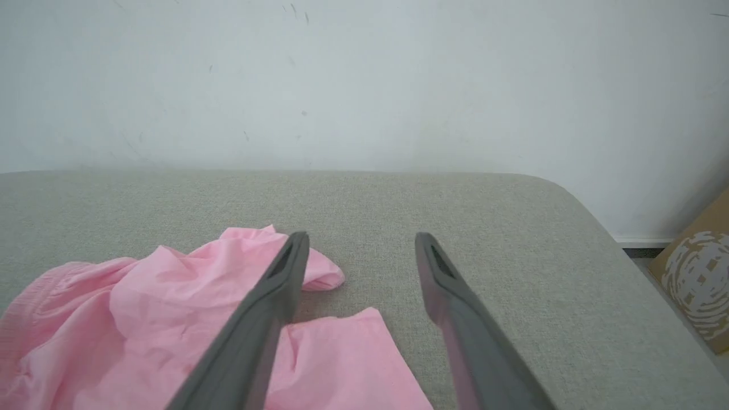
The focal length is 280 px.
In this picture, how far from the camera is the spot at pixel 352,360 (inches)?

About 8 inches from the camera.

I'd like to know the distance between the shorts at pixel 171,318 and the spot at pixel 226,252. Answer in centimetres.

It comes to 6 centimetres.

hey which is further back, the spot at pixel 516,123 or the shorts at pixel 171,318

My answer is the spot at pixel 516,123.

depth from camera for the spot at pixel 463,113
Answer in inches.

Around 20 inches.

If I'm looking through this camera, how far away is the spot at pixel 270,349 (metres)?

Estimated at 0.07 metres.

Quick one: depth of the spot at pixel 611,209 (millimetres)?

I'd say 633 millimetres.

